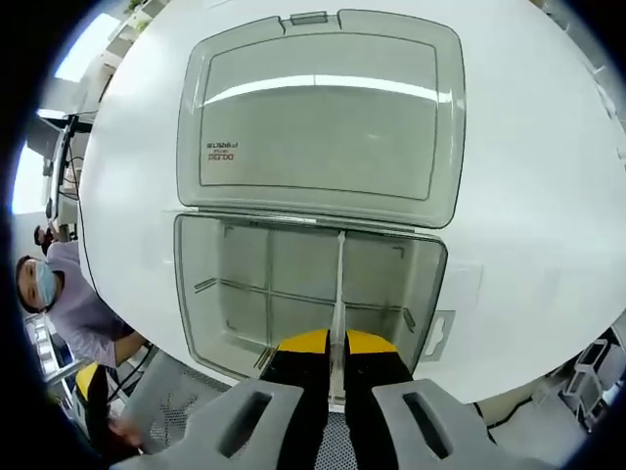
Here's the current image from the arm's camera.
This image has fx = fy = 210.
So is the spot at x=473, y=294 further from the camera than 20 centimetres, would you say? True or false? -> false
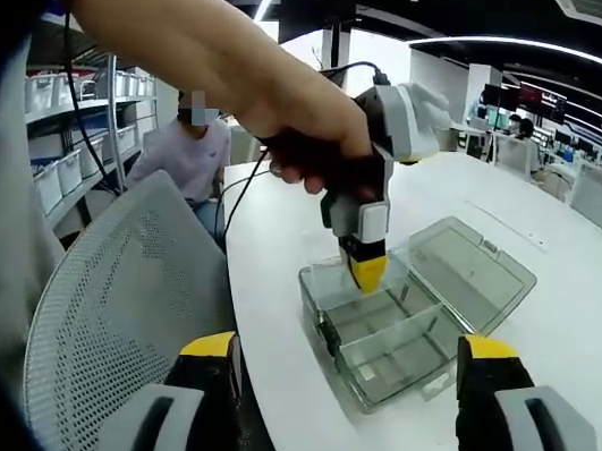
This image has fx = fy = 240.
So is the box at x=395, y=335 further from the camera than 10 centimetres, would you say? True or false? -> true
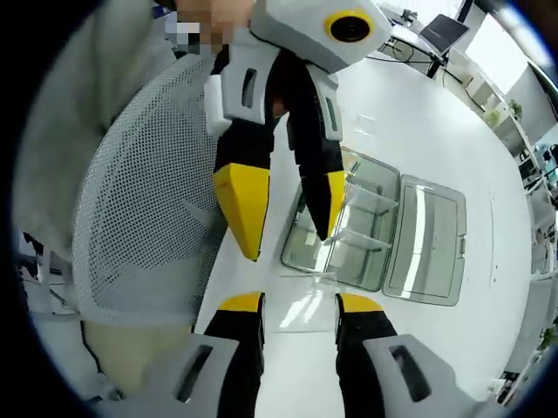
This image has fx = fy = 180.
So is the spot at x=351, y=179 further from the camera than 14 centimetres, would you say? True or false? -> true
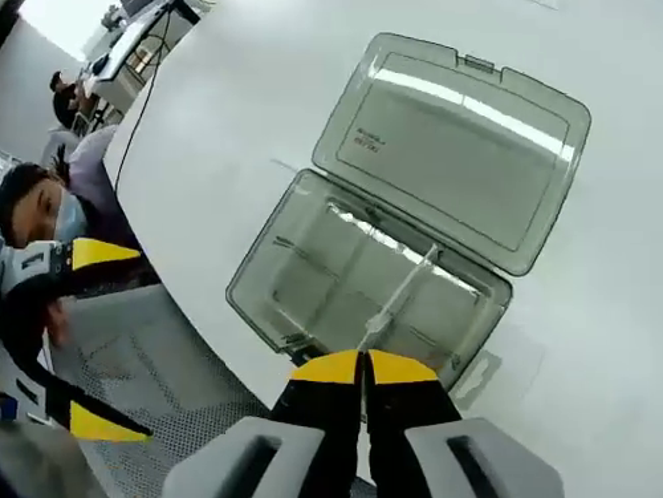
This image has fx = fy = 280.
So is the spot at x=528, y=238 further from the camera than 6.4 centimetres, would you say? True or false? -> true
